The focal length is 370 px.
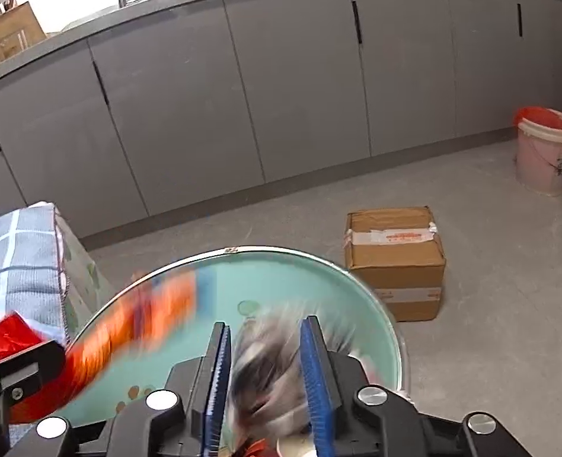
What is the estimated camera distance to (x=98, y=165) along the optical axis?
3.576 feet

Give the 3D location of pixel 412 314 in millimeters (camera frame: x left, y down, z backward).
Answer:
(-297, 191, -772)

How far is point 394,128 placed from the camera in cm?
127.6

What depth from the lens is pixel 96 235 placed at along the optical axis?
1.217 meters

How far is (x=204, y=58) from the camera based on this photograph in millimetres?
1004

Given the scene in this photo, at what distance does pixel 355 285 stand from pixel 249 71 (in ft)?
3.255

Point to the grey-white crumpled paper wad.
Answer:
(265,371)

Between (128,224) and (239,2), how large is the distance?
2.756 ft

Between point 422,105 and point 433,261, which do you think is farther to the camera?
point 422,105

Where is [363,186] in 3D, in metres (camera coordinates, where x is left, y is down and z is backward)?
(-0.297, -0.151, -1.300)

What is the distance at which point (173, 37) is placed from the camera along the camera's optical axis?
947mm

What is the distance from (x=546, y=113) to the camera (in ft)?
3.358

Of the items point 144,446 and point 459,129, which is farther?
point 459,129

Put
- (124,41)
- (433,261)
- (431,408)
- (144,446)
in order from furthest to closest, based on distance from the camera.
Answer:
(124,41), (433,261), (431,408), (144,446)

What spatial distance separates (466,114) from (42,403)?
1561 millimetres

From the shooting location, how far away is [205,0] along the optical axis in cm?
90.9

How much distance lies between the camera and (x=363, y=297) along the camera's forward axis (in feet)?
0.722

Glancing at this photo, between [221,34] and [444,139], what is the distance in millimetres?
938
